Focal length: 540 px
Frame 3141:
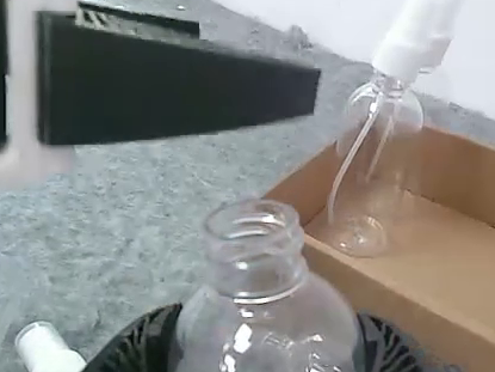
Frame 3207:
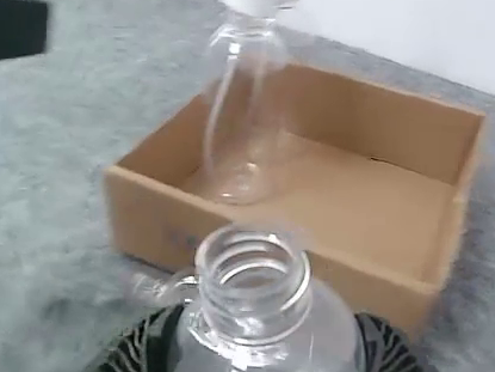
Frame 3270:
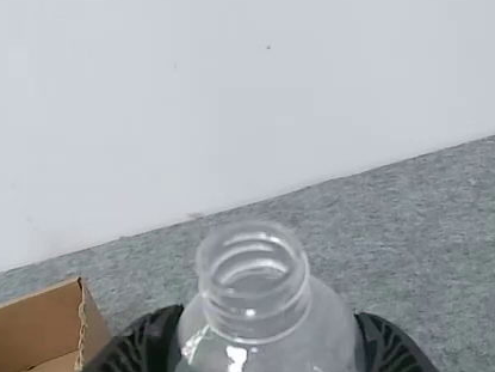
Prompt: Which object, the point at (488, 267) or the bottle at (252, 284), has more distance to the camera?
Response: the point at (488, 267)

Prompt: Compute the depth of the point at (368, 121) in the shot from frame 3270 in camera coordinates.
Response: 47.5 centimetres

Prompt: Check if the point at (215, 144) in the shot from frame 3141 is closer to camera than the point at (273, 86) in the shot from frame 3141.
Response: nope

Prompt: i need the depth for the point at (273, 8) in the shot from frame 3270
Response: 42.7 centimetres

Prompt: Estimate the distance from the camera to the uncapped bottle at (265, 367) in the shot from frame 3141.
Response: 10.7 centimetres

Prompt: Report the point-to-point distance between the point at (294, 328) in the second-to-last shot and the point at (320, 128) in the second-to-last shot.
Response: 26.3 centimetres

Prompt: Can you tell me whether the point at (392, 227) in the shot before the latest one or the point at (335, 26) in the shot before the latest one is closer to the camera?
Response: the point at (392, 227) in the shot before the latest one

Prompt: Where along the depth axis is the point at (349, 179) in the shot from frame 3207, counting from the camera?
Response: 33.6 centimetres

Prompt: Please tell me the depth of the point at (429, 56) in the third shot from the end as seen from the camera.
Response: 27.7 centimetres

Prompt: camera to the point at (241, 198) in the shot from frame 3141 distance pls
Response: 35.4 centimetres

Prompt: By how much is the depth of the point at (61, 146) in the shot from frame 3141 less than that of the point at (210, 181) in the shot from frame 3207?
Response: 22.4 centimetres

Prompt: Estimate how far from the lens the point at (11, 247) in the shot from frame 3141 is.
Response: 31.0 centimetres

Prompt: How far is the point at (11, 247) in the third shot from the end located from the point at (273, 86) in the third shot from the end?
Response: 23.6 centimetres

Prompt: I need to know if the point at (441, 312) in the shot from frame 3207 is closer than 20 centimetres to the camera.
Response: nope

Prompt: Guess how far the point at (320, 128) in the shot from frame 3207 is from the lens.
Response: 36.1 centimetres

